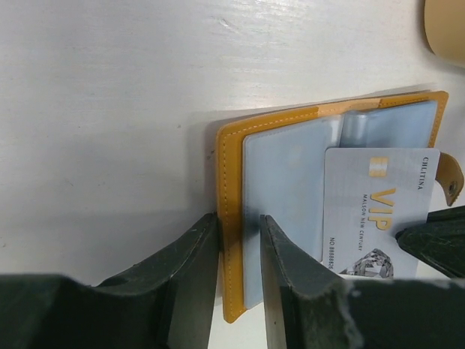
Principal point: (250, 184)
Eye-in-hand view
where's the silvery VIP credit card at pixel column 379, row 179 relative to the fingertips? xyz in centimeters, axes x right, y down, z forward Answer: (7.1, -1.9, 1.8)
